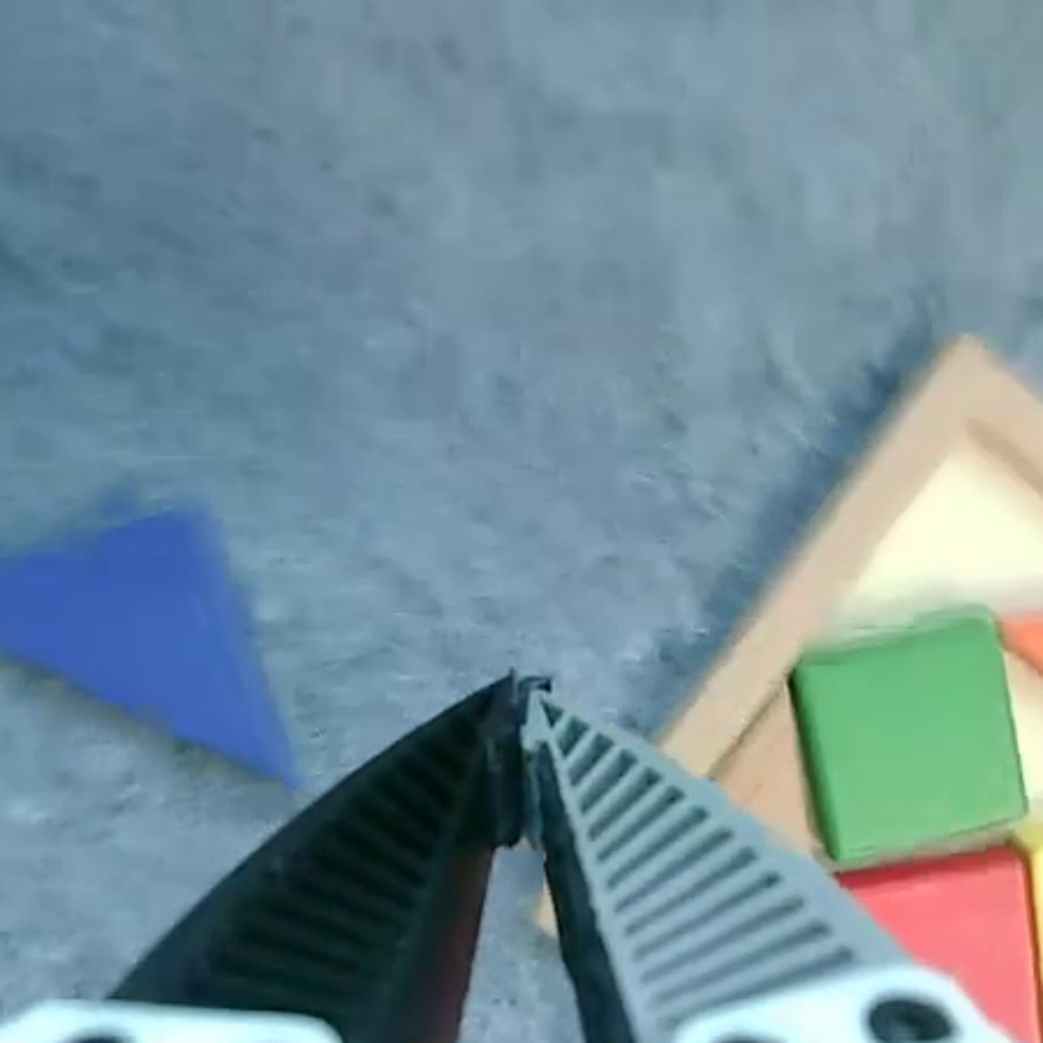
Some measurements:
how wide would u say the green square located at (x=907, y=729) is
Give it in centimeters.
3.6 centimeters.
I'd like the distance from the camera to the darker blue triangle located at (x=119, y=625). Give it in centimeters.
16.7 centimeters.
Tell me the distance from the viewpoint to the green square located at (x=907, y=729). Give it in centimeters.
17.6 centimeters.
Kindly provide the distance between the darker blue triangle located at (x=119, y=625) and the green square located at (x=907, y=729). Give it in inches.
5.1 inches.
